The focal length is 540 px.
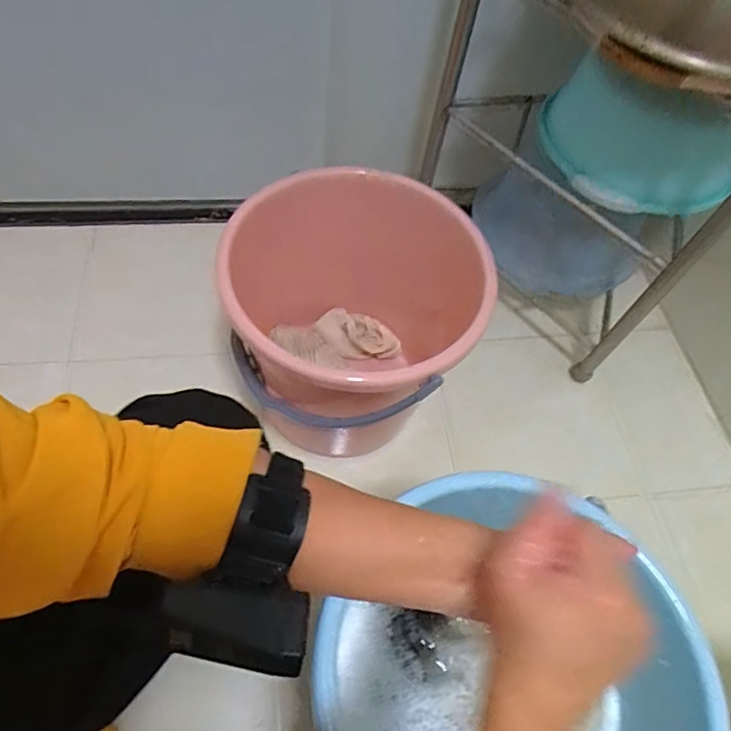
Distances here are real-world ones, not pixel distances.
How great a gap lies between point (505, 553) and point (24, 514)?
0.228m

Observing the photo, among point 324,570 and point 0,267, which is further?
point 0,267

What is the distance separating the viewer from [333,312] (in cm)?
92.1

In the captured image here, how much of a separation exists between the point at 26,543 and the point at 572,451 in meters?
0.828

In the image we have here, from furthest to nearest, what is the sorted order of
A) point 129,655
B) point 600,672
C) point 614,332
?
point 614,332 → point 129,655 → point 600,672

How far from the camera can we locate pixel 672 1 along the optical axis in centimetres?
52.7

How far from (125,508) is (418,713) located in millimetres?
412

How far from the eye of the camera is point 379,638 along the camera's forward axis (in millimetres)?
542

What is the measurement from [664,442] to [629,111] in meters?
0.514

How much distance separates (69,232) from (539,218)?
0.886 meters

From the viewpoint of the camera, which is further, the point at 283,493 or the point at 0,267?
the point at 0,267

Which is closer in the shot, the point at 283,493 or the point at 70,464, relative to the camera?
the point at 70,464

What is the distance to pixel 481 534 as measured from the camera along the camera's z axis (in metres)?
0.311

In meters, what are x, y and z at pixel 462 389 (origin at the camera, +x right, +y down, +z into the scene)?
(0.167, 0.041, 0.932)

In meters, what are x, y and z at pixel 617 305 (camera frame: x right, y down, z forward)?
(0.439, -0.105, 0.950)

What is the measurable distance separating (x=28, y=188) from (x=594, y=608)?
1.155 m

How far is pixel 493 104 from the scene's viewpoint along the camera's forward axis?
86.5cm

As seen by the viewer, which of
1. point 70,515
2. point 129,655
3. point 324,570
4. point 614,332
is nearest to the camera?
point 70,515

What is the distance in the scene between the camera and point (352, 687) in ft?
1.680

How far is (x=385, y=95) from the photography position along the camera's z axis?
4.078ft

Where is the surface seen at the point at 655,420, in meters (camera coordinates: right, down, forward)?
(0.484, 0.092, 0.912)

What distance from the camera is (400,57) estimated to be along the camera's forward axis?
1.130 meters

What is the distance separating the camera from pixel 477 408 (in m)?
0.919
